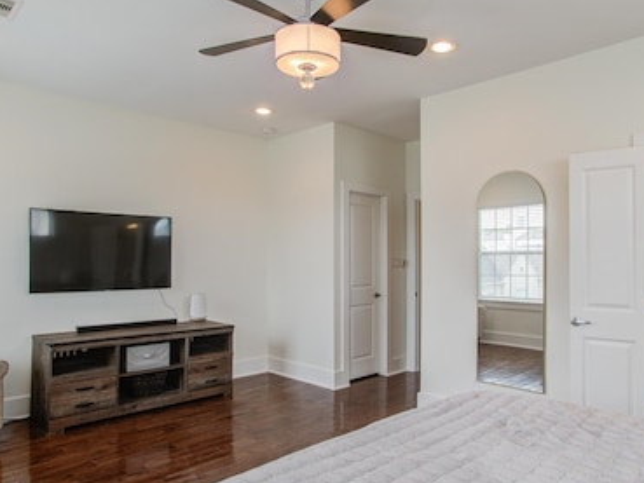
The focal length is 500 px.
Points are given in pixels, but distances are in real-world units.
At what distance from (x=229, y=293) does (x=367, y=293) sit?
5.13 feet

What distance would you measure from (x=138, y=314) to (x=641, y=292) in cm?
424

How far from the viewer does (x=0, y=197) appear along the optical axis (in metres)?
4.19

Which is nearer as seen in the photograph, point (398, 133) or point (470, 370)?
point (470, 370)

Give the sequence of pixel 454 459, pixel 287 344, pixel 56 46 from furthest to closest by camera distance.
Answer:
pixel 287 344 > pixel 56 46 > pixel 454 459

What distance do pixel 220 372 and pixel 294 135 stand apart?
108 inches

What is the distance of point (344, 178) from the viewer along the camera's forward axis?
5402mm

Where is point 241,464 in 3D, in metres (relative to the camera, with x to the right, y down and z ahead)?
(-0.52, 1.46, 3.22)

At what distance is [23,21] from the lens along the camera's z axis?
10.3 ft

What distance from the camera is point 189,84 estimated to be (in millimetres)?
4182

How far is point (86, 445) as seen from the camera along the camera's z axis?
3.58 m

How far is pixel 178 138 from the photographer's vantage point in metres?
5.31

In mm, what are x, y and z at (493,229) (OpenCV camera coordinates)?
(1386, -94, 4019)

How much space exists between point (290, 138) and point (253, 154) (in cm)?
49

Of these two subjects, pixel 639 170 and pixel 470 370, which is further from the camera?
pixel 470 370

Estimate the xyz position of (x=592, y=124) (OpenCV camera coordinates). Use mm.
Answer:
(1892, -812, 3484)

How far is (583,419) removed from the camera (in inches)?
83.0

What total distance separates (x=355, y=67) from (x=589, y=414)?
9.07 ft

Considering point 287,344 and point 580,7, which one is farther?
point 287,344

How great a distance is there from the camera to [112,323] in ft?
15.5

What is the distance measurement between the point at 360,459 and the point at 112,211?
12.9 ft

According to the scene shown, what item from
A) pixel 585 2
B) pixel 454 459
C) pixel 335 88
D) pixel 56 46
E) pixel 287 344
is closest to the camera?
pixel 454 459

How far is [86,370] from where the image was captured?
13.2 feet
